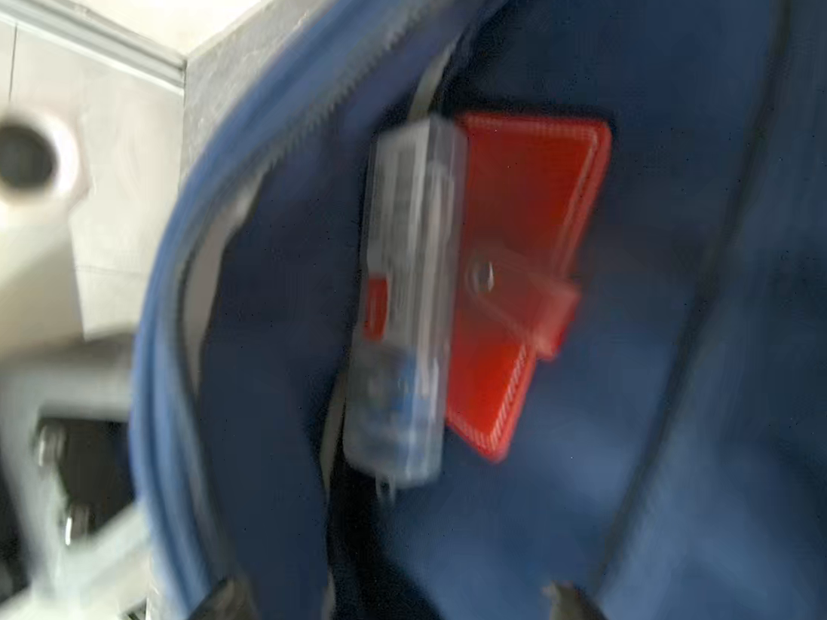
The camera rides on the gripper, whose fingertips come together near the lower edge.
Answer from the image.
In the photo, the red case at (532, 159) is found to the right of the gripper.
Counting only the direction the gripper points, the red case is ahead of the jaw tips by 0.109 m.
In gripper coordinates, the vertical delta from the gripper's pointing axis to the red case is 0.056 m up.
